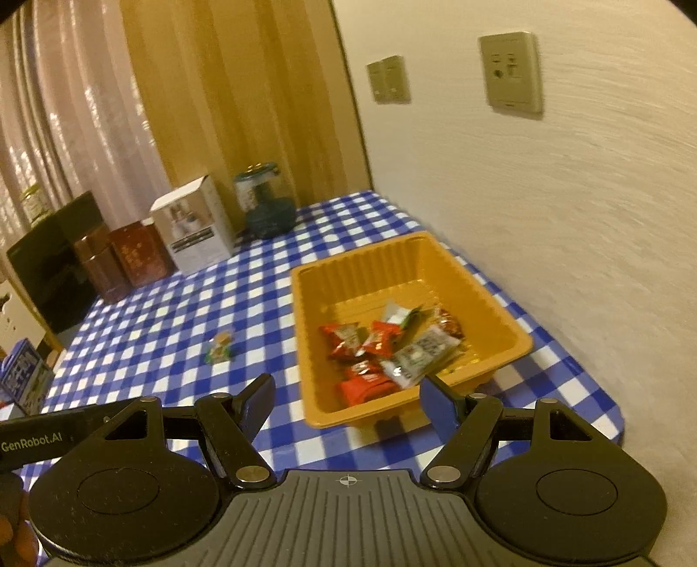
In this picture, how far from the camera is point 519,368? [millimeters] A rough figure will do.
321 mm

How much distance separates the camera from point 171,157? [millimeters] A rough figure will do.
672 mm

Does point 492,189 fall at a range of less than 200 mm from the camera? Return a boolean.
false

Let me know the depth of point 448,159. [millimeters] A rough figure will do.
452 mm

